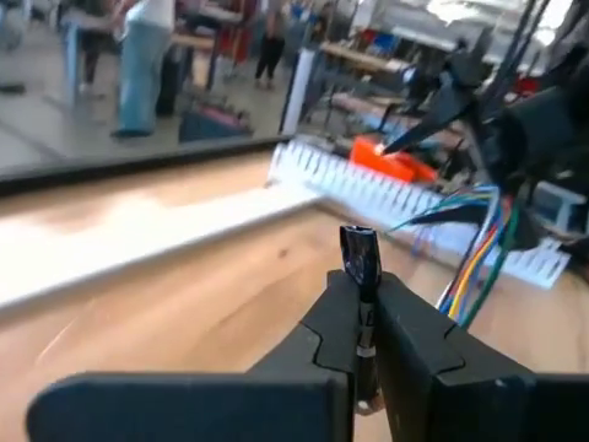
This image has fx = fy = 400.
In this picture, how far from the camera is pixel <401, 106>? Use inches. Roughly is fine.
Approximately 90in

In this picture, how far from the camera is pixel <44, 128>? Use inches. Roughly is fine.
Approximately 119in

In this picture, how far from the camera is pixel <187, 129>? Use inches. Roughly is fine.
Approximately 126in

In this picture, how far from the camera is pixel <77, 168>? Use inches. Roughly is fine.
Approximately 16in

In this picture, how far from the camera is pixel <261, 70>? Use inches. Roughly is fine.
Approximately 184in

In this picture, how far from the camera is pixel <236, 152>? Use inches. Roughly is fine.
Approximately 25in

